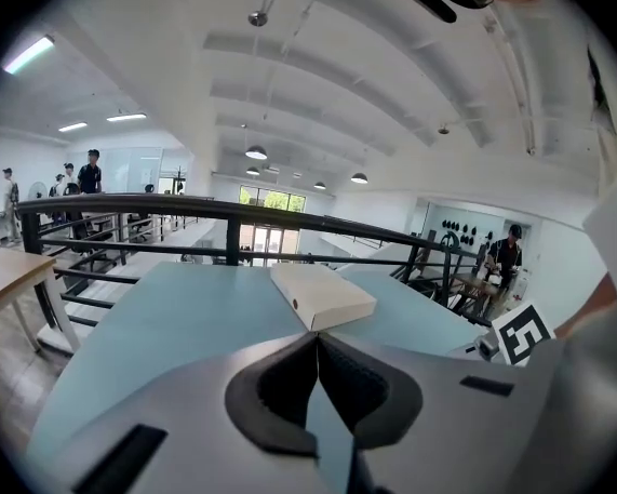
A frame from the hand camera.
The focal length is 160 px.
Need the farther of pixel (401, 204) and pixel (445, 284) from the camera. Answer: pixel (401, 204)
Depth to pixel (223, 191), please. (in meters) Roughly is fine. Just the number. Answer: 5.8
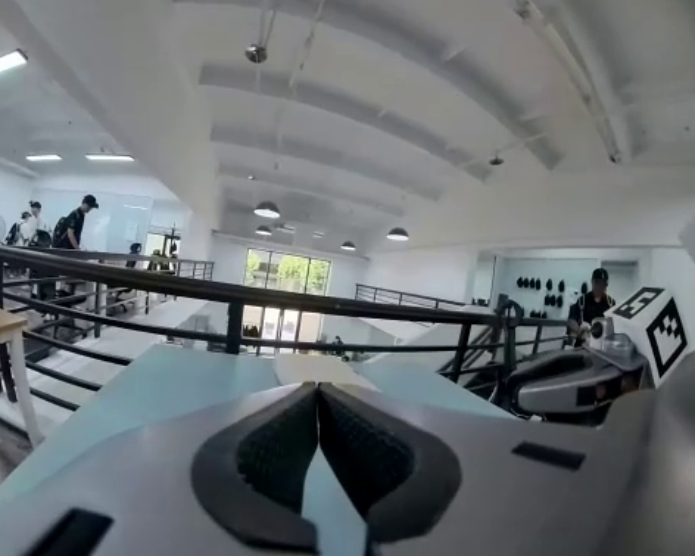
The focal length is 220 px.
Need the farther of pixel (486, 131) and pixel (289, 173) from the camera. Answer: pixel (289, 173)
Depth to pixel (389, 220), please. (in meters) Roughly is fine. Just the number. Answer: 6.7
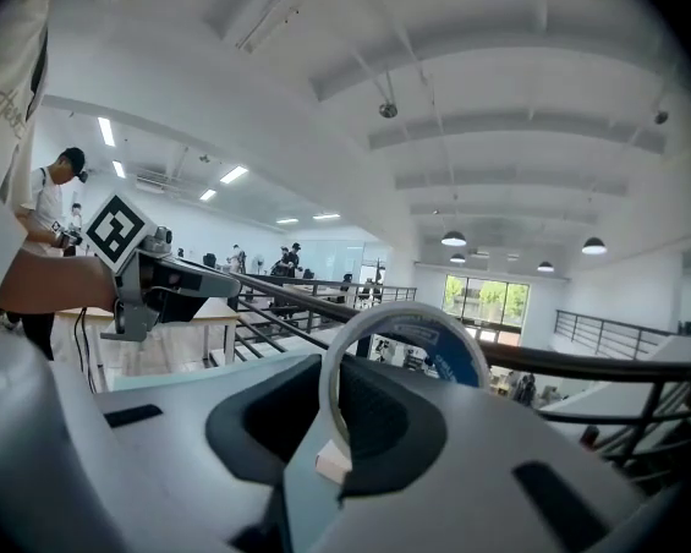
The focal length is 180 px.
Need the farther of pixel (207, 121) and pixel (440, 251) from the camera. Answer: pixel (440, 251)
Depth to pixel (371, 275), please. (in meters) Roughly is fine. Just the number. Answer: 5.3
